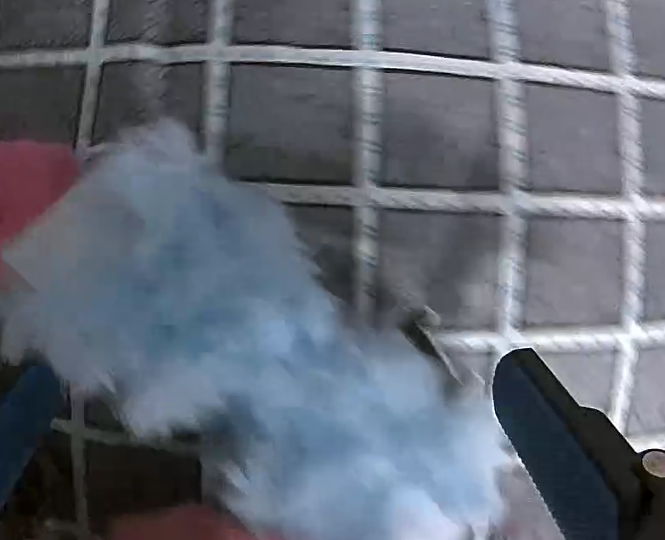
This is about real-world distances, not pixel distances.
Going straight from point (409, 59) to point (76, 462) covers 0.171 m.
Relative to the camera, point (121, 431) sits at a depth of 0.156 m.
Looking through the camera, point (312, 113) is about 0.149 m away.
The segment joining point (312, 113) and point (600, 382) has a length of 0.129 m.
